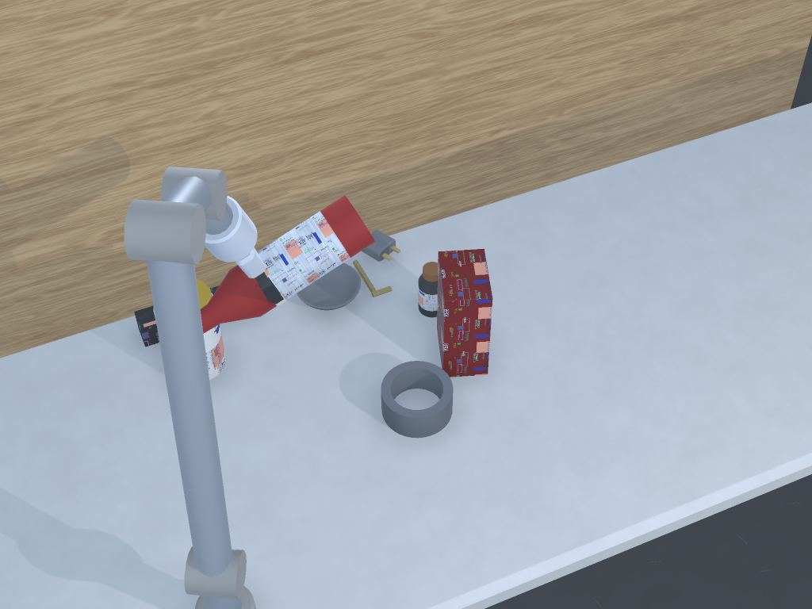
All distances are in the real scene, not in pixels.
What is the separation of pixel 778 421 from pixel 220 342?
821 mm

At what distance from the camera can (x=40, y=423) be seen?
1.772m

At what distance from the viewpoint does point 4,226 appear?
6.953 feet

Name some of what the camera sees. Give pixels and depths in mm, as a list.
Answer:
- charger (381, 247): 1972 mm

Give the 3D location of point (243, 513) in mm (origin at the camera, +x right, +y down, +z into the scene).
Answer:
(-222, 286, 1667)

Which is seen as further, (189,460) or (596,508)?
(596,508)

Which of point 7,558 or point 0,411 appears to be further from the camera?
point 0,411

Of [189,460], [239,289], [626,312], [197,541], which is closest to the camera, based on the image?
[189,460]

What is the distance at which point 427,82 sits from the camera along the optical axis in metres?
2.291

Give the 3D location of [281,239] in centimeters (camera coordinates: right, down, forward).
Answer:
(-16.7, -8.7, 163.5)

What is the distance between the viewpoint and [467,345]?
69.67 inches

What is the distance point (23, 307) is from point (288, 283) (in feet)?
2.783

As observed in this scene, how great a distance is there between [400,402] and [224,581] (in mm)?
446

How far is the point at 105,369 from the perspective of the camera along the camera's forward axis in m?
1.839

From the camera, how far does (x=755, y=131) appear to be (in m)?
2.195

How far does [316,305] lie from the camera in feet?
6.278

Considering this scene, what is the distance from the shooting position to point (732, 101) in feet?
8.859

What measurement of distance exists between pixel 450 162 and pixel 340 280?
60.7cm
